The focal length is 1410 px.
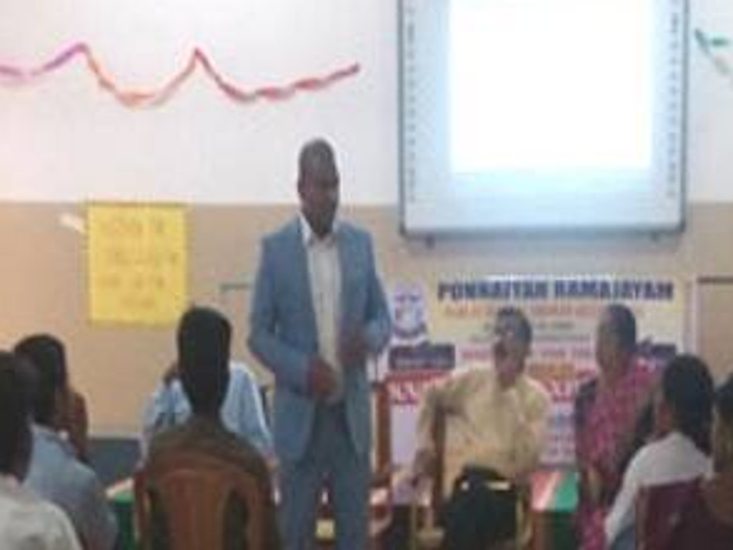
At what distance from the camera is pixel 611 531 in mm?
3481

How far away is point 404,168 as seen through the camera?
6.12 meters

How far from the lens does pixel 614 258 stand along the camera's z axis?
598cm

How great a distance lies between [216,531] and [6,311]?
11.5 ft

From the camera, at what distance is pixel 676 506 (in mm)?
3016

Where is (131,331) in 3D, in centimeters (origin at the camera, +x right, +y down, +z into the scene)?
(-106, 26, 648)

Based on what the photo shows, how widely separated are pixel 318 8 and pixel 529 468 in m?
2.43

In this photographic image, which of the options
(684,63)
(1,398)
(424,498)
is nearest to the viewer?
(1,398)

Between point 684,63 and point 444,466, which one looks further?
point 684,63

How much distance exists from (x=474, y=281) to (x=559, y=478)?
1119mm

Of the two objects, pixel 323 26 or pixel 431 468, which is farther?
pixel 323 26

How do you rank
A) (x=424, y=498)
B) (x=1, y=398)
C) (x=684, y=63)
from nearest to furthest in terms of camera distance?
1. (x=1, y=398)
2. (x=424, y=498)
3. (x=684, y=63)

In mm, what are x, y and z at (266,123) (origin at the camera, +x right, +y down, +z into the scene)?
(-434, -659, 6308)

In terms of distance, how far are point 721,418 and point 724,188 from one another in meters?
3.16

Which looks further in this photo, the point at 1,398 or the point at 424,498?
the point at 424,498

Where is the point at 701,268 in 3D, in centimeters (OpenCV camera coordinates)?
(142, -3, 591)

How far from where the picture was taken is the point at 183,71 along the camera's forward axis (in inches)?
251

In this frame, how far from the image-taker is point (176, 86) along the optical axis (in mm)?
6391

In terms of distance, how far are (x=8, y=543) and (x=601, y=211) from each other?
3.85 metres

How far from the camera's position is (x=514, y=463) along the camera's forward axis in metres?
4.76

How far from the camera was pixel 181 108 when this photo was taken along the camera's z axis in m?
6.39

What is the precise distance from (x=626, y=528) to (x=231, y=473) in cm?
100

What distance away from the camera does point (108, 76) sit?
21.2ft
